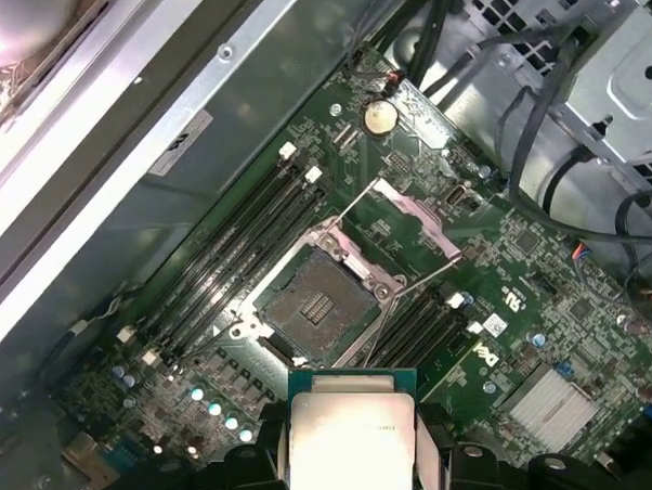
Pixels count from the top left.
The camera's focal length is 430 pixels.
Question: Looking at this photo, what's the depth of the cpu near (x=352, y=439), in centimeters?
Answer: 14.1 cm

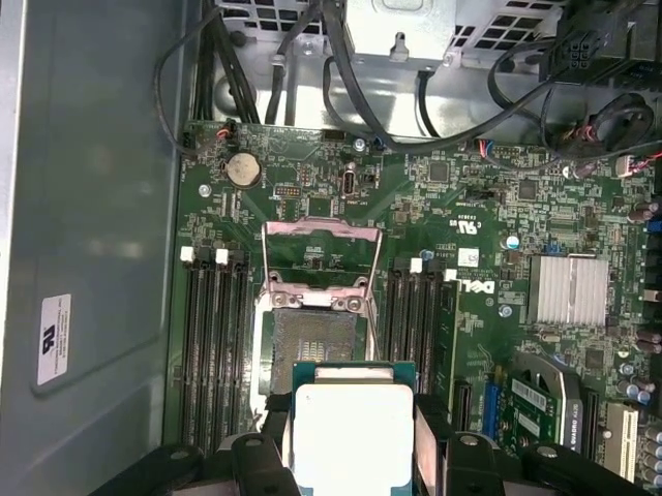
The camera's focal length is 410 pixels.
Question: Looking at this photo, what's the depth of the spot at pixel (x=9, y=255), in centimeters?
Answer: 10.9 cm

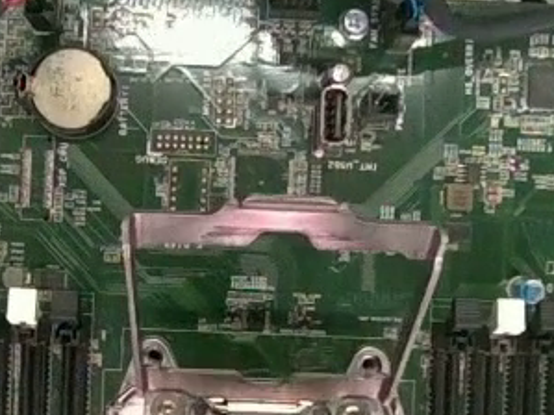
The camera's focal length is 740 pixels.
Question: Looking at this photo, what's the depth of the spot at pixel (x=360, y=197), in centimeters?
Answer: 19.3 cm

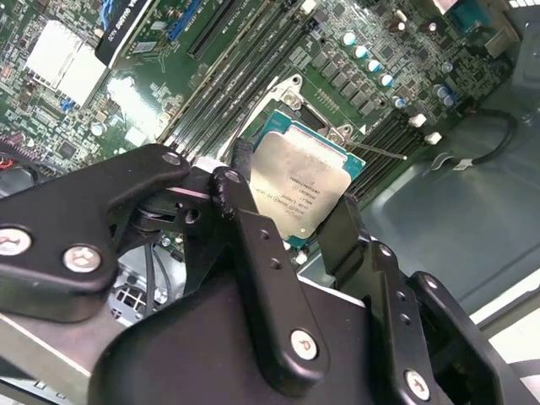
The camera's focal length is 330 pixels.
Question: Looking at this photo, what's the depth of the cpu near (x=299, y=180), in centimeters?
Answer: 14.1 cm

